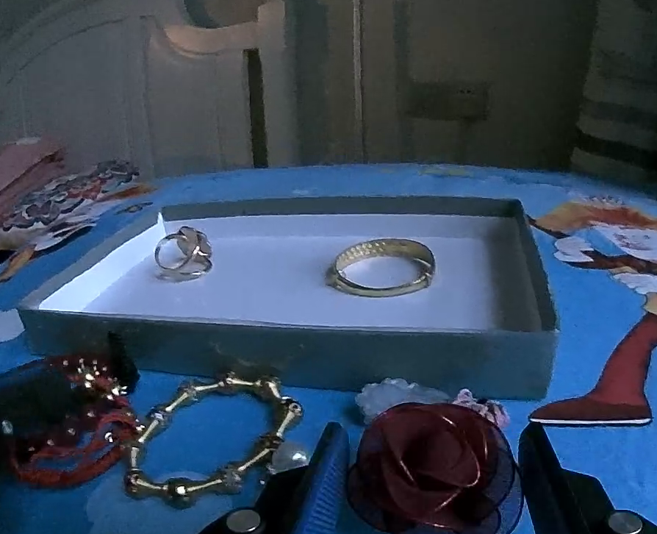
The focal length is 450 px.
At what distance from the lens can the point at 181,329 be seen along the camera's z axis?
19.0 cm

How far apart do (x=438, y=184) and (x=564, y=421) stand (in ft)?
1.140

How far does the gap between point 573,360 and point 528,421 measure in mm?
48

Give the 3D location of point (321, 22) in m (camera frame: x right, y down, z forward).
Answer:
(-0.045, -0.570, 0.957)

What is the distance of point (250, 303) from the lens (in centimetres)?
26.0

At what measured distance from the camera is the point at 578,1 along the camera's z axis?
744mm

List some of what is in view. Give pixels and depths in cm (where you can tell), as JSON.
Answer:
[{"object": "pale crystal clip", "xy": [393, 397]}, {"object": "white headboard", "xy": [134, 59], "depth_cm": 109.4}, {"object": "red rose brooch", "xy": [436, 479], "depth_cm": 9.5}]

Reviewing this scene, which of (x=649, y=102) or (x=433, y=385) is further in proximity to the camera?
(x=649, y=102)

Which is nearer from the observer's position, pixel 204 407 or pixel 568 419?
pixel 568 419

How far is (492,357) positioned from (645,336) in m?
0.103

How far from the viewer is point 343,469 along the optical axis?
0.112m

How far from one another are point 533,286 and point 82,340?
0.236m

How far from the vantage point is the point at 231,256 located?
32.6 centimetres

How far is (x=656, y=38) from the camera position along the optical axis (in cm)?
49.3

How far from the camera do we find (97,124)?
1205 mm

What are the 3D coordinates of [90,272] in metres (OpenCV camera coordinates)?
(-0.175, -0.001, 0.297)

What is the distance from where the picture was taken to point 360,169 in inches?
21.77

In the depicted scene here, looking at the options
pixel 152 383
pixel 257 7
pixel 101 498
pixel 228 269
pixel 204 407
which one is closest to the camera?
pixel 101 498
